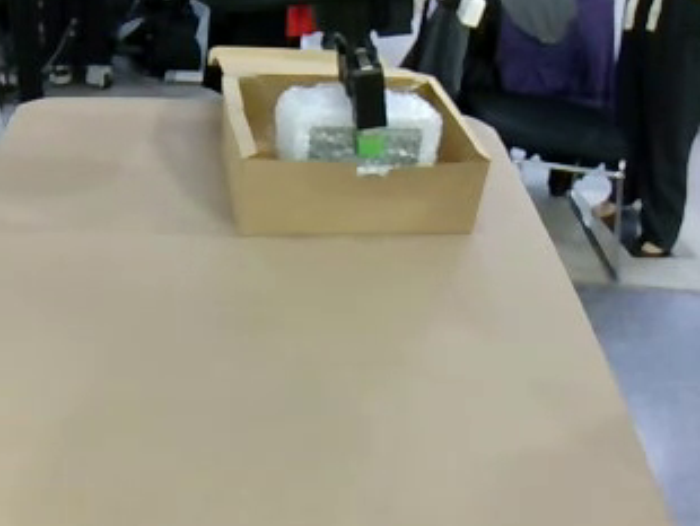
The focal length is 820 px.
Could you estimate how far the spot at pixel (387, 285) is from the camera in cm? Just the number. 75.1
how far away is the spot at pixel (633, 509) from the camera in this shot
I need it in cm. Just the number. 57.8
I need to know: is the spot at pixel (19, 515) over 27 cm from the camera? Yes
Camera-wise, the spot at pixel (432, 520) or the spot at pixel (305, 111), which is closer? spot at pixel (432, 520)
